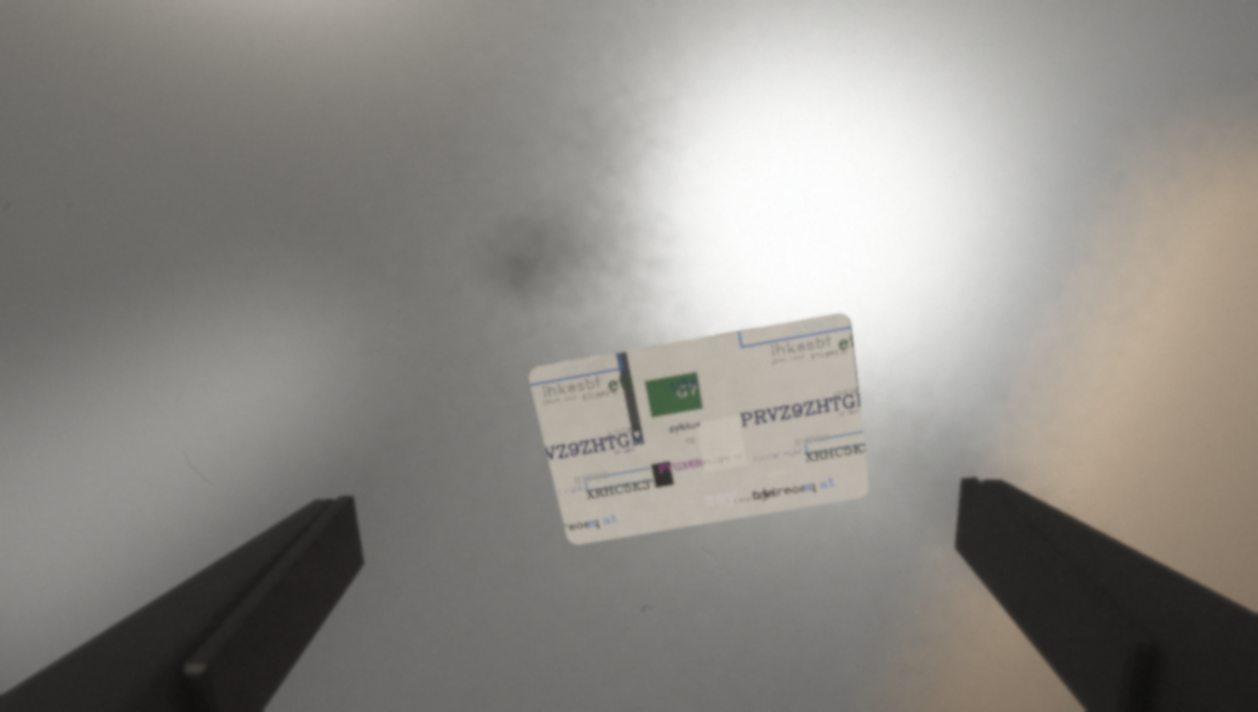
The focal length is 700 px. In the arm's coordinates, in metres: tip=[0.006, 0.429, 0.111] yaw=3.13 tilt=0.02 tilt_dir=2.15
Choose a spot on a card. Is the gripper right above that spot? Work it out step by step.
Card: pixel (703, 429)
Where the gripper would land: (644, 350)
Offset right in the image ≈ 0.015 m
Offset up in the image ≈ -0.023 m
Image right, in the arm's axes = (cos(yaw), sin(yaw)) = (cos(3.13), sin(3.13)) = (-1.000, 0.012)
Image up, in the arm's axes = (-sin(yaw), cos(yaw)) = (-0.012, -1.000)
Move = offset right * image right + offset up * image up = 0.015 * (-1.000, 0.012) + (-0.023) * (-0.012, -1.000) = (-0.015, 0.023) m
Goal = tip + move = (0.006, 0.429) + (-0.015, 0.023) = (-0.009, 0.452) m
Distance to move = sqrt((-0.015)^2 + 0.023^2) = 0.027 m
Lined up (within 0.02 m)? 0.027 >= 0.02, so no
